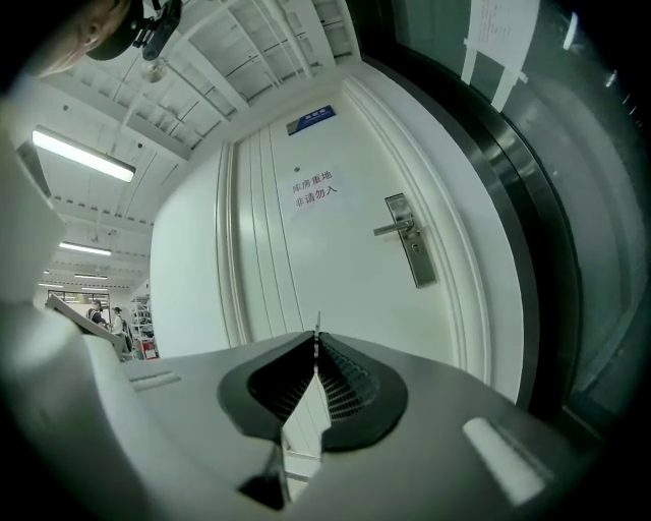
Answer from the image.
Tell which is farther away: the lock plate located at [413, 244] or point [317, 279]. Point [317, 279], by depth.
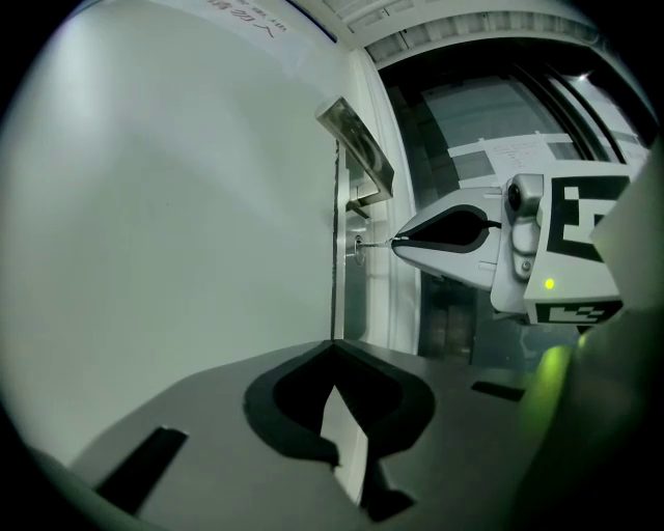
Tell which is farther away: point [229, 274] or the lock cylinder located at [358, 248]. The lock cylinder located at [358, 248], by depth.
